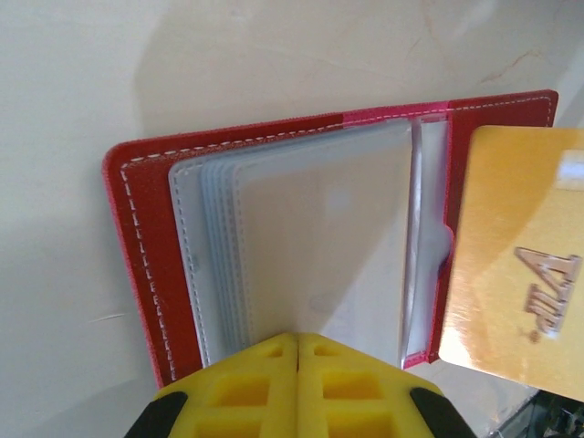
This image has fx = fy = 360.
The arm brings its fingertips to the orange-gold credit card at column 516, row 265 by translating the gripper 68 mm to the right, 10 mm up and 26 mm forward.
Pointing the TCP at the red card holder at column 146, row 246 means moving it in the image up.
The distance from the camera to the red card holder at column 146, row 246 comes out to 74 mm.
